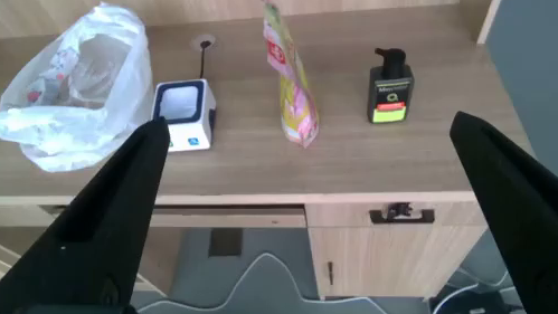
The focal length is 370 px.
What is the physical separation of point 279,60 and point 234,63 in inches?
11.51

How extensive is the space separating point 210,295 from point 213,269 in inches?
3.19

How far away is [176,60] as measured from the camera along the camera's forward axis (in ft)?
2.565

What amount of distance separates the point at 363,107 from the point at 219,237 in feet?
2.702

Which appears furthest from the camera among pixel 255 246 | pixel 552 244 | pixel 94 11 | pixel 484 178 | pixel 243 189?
pixel 255 246

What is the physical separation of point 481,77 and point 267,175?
438mm

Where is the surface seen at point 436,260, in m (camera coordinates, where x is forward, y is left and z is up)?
(0.830, -0.357, -0.235)

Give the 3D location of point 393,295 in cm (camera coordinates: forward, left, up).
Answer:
(105.7, -32.8, -39.7)

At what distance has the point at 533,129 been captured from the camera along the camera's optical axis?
1.361 metres

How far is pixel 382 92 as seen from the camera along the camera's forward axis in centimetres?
55.9

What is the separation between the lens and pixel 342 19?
0.794m

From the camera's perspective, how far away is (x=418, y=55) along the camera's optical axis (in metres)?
0.718

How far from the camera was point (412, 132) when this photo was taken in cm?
61.0

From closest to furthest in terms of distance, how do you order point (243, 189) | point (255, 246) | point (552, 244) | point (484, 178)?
point (552, 244) → point (484, 178) → point (243, 189) → point (255, 246)

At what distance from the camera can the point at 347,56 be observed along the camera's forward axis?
28.74 inches

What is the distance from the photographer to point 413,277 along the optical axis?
3.036 feet

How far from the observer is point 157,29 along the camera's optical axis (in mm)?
854

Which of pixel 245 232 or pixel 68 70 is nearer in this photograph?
pixel 68 70

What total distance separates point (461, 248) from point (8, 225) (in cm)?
94.6

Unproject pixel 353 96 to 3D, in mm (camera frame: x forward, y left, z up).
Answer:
(669, -138, 112)

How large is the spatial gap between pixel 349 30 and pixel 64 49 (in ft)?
1.899

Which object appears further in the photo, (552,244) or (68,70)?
(68,70)

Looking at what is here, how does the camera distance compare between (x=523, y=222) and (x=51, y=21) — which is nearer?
(x=523, y=222)
